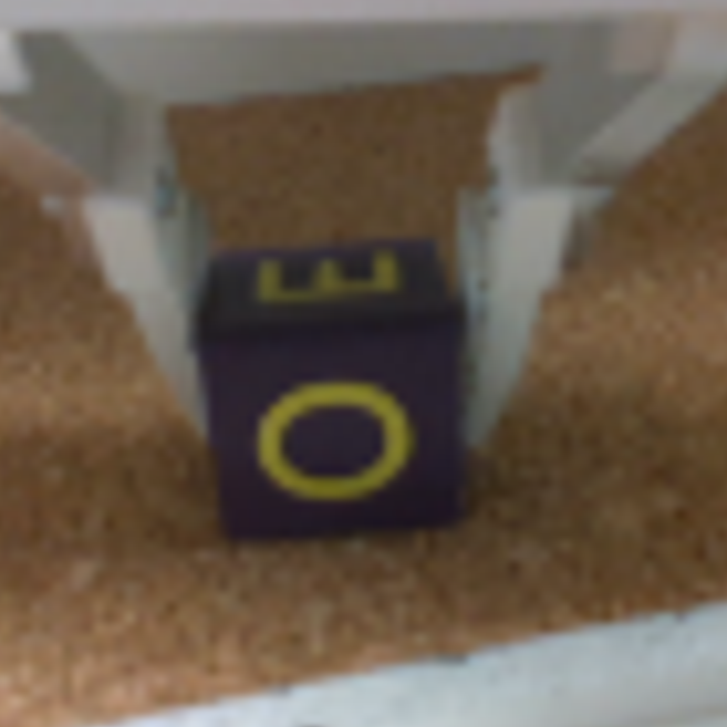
more distant: the spot at pixel (545, 410) or the spot at pixel (244, 472) - The spot at pixel (545, 410)
the spot at pixel (306, 711) vs the spot at pixel (150, 503) farther - The spot at pixel (150, 503)
measured depth of the spot at pixel (410, 669) - 5.6 in
depth of the spot at pixel (119, 617) - 5.9 in
viewer distance to the spot at pixel (285, 607) - 5.8 in
